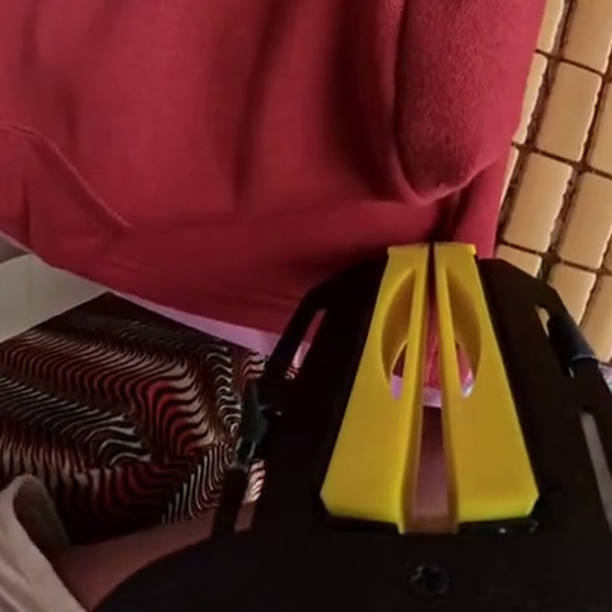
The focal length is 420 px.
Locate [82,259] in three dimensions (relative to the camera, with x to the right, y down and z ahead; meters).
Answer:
(-0.112, -0.019, 0.203)

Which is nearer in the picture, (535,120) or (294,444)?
(294,444)

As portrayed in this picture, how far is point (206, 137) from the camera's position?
0.524 ft

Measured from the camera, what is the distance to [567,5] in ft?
0.414

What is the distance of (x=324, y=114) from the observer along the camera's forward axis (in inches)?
5.37

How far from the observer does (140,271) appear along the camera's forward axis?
8.07 inches

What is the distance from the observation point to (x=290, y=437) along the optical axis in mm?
75

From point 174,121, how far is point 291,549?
155 millimetres

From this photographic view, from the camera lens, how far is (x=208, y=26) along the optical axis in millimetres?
140

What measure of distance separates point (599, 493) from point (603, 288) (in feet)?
0.466

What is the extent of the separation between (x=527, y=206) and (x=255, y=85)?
0.393 feet

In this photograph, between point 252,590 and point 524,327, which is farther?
point 524,327

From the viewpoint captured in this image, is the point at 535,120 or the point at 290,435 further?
the point at 535,120

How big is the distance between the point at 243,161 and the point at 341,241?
4.9 centimetres

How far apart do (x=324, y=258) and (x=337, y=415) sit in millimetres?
101

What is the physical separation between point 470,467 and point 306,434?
0.028 meters

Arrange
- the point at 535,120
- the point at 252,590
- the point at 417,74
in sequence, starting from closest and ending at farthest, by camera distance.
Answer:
the point at 252,590, the point at 417,74, the point at 535,120

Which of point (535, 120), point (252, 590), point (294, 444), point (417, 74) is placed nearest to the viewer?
point (252, 590)

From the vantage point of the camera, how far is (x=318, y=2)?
0.383ft

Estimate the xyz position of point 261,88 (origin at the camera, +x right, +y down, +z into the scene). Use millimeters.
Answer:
(-19, -76, 141)

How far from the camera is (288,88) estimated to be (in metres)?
0.137

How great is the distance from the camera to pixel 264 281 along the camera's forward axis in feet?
0.606

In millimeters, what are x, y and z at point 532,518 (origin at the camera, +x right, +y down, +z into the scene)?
(32, 34, 56)
